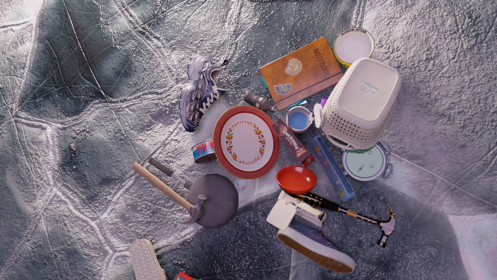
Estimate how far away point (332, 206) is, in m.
1.04
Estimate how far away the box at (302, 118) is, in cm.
105.9
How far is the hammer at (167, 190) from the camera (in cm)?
117.8
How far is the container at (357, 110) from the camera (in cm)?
99.8
